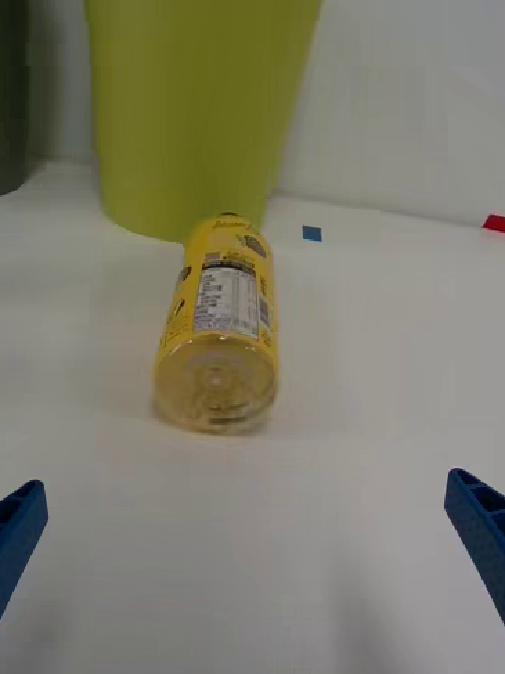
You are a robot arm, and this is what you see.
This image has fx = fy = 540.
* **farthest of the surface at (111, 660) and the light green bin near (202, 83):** light green bin near (202, 83)
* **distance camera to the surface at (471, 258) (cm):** 56.6
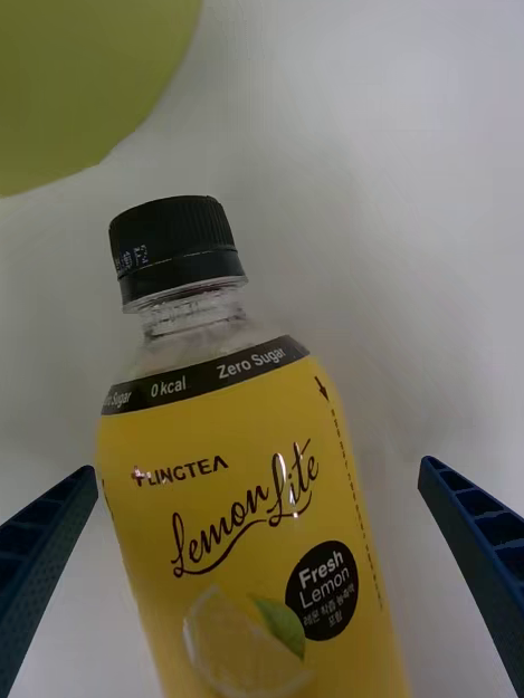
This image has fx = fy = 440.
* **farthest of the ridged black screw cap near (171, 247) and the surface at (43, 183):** surface at (43, 183)
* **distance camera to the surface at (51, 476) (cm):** 14.8
